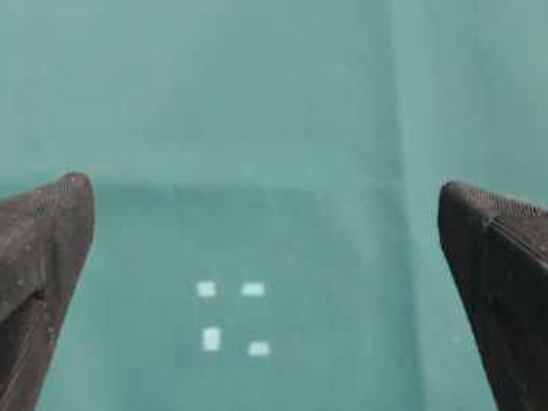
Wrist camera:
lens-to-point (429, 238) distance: 46.6 cm
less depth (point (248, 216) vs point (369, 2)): point (248, 216)
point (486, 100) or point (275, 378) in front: point (275, 378)
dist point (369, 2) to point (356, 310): 18.4 cm
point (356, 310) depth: 44.5 cm
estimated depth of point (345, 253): 46.1 cm
